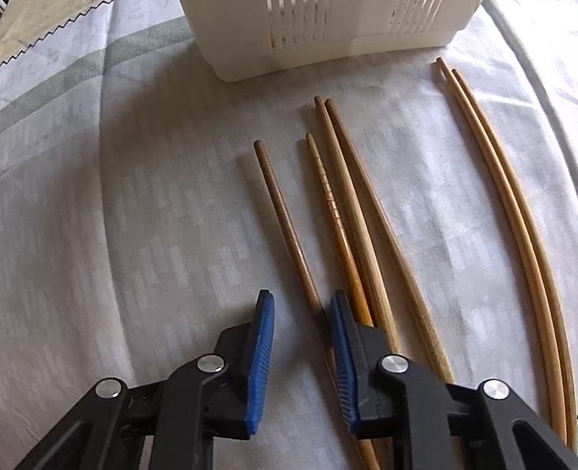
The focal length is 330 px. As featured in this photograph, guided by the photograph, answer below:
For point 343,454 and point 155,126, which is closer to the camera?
point 343,454

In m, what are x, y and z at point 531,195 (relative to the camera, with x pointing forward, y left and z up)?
(0.134, -0.122, 0.019)

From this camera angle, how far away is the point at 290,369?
12.7 centimetres

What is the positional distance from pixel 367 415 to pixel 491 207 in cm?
11.5

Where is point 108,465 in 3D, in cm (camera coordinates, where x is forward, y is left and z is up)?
(4.7, 3.6, -4.6)

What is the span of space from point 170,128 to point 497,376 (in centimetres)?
19.2

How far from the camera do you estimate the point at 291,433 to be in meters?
0.123

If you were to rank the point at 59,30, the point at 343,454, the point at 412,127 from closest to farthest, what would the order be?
the point at 343,454, the point at 412,127, the point at 59,30

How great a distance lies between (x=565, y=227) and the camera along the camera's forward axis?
13.0 centimetres

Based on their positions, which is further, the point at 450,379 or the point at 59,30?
the point at 59,30

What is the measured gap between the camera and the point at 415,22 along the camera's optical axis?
0.124 meters

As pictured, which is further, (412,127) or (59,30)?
(59,30)

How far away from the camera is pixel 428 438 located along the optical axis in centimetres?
5.3

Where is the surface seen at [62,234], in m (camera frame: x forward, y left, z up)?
(0.139, 0.114, -0.001)

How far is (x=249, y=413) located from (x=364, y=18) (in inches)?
5.77

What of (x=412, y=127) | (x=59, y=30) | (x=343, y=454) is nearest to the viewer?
(x=343, y=454)

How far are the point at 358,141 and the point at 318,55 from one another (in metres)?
0.047

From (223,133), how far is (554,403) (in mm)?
214

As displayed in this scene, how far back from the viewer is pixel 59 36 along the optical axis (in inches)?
6.44

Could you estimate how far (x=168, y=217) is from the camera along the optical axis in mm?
139

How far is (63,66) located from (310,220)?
18.5 centimetres

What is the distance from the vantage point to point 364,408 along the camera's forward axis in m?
0.068

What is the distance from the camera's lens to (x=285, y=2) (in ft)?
0.332
